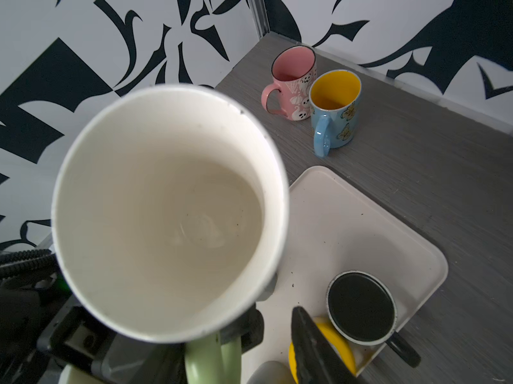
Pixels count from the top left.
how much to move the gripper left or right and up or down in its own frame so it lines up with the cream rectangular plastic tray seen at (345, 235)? Right 0.189 meters, down 0.151 meters
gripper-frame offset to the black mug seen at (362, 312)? Right 0.151 meters, down 0.156 meters, forward 0.113 meters
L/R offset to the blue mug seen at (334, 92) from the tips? Right 0.181 meters
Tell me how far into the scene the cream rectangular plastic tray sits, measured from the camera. 0.390 meters
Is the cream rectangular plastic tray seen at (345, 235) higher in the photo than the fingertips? Yes
